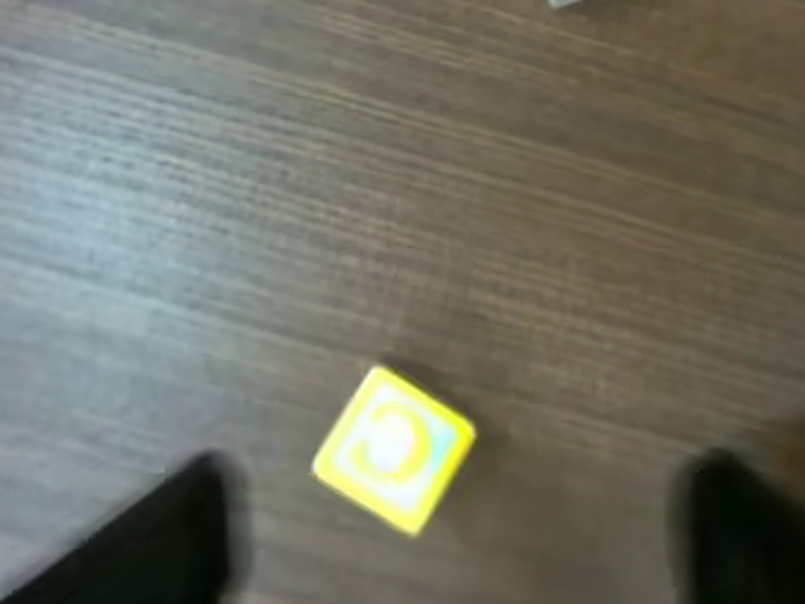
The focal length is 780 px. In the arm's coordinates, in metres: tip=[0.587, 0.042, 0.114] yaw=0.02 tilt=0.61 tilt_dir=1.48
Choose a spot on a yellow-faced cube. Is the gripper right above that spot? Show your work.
Yellow-faced cube: pixel (400, 440)
Going straight down, the gripper lands at: (439, 415)
Gap right in the image ≈ -0.009 m
Gap up in the image ≈ -0.006 m
Image right, in the arm's axes = (cos(yaw), sin(yaw)) = (cos(0.02), sin(0.02)) = (1.000, 0.020)
Image up, in the arm's axes = (-sin(yaw), cos(yaw)) = (-0.020, 1.000)
Move = gap right × image right + gap up × image up = -0.009 × (1.000, 0.020) + (-0.006) × (-0.020, 1.000) = (-0.009, -0.006) m
Goal = tip + move = (0.587, 0.042) + (-0.009, -0.006) = (0.578, 0.036) m
Length of the move = √((-0.009)² + (-0.006)²) = 0.011 m
Lined up (within 0.02 m)? 0.011 < 0.02, so yes
